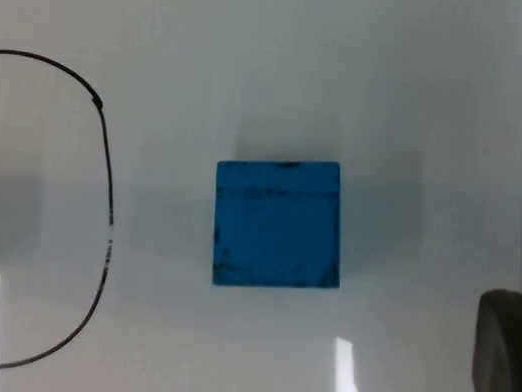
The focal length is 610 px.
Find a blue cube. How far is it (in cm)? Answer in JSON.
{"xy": [277, 224], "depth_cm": 23.8}
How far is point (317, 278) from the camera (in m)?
0.233
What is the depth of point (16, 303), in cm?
29.5
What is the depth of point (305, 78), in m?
0.302
